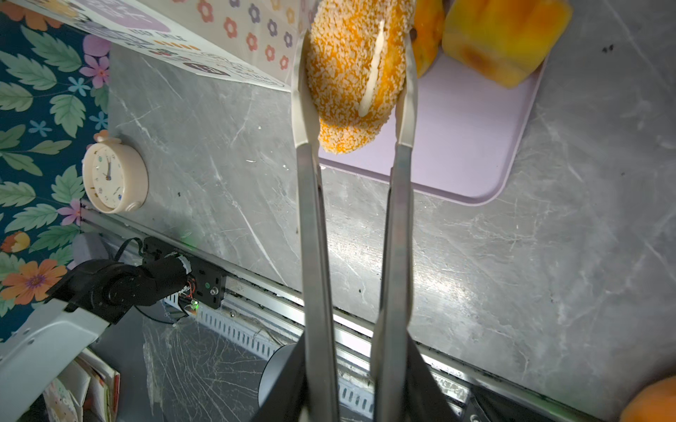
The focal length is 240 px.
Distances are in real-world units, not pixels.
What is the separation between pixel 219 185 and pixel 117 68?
31.1 centimetres

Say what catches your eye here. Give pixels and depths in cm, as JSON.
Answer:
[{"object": "crumbed roll", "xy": [353, 69], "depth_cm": 12.2}, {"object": "block loaf", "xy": [504, 39], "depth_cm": 20.3}]

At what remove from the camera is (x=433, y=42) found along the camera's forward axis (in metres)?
0.27

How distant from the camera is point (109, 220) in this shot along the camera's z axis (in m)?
0.52

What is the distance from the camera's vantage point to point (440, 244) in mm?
307

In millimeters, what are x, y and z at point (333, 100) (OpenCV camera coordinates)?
(-11, -53, 130)

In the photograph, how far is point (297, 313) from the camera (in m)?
0.39

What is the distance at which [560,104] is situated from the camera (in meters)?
0.25

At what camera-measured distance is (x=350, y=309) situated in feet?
1.18

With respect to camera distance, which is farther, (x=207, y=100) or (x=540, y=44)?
(x=207, y=100)

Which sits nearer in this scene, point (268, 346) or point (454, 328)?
point (454, 328)

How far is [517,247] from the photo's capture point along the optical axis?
28.1 centimetres

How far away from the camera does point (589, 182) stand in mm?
253

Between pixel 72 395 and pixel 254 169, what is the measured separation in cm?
65.3

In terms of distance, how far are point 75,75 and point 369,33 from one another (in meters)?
0.70

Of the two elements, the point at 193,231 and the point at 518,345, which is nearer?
the point at 518,345

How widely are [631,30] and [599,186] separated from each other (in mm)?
144

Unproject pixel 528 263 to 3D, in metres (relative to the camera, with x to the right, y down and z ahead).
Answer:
(0.204, 0.066, 0.279)
